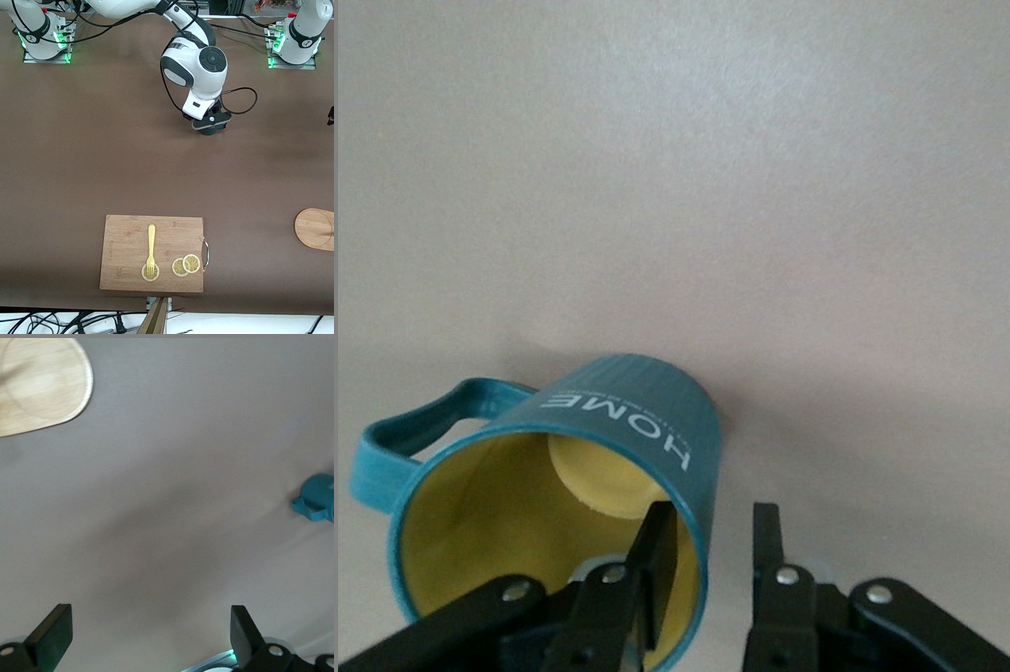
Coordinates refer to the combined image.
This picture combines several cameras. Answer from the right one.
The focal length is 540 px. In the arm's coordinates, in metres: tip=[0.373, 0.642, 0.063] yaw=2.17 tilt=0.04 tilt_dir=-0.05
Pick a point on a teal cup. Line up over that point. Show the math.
Teal cup: pixel (629, 405)
Going straight down, the gripper lands at: (717, 535)
Gap right in the picture ≈ -0.026 m
Gap up in the picture ≈ 0.041 m
Picture right, in the arm's axes = (cos(yaw), sin(yaw)) = (cos(2.17), sin(2.17)) = (-0.564, 0.826)
Picture up, in the arm's axes = (-sin(yaw), cos(yaw)) = (-0.826, -0.564)
Move = gap right × picture right + gap up × picture up = -0.026 × (-0.564, 0.826) + 0.041 × (-0.826, -0.564) = (-0.019, -0.045) m
New position = tip + move = (0.373, 0.642) + (-0.019, -0.045) = (0.354, 0.597) m
Length of the move = √((-0.019)² + (-0.045)²) = 0.049 m
Lined up before moving (within 0.02 m)? 0.049 ≥ 0.02, so no
